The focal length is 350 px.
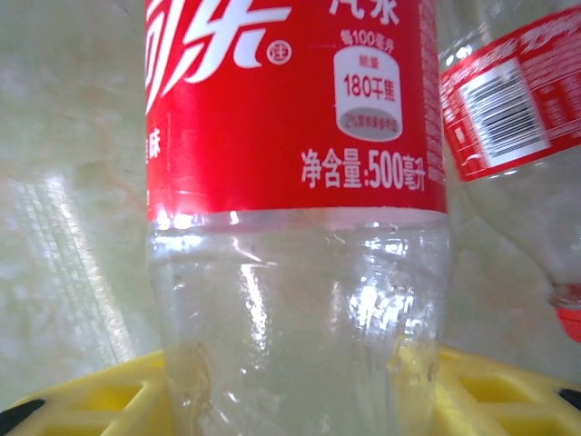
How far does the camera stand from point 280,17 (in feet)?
0.199

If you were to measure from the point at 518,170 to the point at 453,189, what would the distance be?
52mm

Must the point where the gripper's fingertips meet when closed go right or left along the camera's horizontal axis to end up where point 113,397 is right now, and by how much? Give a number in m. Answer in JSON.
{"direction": "left", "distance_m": 0.039}

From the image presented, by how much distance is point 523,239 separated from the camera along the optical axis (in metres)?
0.147

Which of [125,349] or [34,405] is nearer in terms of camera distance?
[34,405]

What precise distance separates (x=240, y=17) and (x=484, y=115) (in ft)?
0.356

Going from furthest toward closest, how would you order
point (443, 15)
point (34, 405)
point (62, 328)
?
point (62, 328), point (443, 15), point (34, 405)

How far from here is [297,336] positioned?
0.062m

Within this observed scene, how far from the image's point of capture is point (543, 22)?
121mm

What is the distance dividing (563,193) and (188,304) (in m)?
0.136

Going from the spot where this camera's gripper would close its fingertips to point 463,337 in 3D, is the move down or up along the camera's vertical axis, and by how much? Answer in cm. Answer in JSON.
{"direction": "down", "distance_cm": 2.5}

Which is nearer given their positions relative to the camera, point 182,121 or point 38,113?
point 182,121

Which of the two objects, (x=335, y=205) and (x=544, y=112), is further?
(x=544, y=112)

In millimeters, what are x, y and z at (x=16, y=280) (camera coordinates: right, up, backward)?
(-141, -31, -178)

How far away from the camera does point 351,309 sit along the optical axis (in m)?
0.064

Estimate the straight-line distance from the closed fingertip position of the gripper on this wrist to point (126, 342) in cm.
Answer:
12.4

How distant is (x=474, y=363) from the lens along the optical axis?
74 millimetres

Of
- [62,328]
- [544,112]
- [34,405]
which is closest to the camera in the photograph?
[34,405]

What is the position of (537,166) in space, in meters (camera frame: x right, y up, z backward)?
(0.089, 0.019, -0.127)

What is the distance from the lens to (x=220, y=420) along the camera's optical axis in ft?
0.201

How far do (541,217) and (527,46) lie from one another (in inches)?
2.47

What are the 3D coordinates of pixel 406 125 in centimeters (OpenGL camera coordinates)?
(2.2, 1.8, -6.8)

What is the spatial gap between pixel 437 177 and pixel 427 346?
0.118 feet

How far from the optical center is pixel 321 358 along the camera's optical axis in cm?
6.2

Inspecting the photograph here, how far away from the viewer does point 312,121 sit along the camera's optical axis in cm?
6.1

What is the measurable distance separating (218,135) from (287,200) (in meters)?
0.017

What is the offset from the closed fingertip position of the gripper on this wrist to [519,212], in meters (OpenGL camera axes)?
(0.089, 0.039, -0.047)
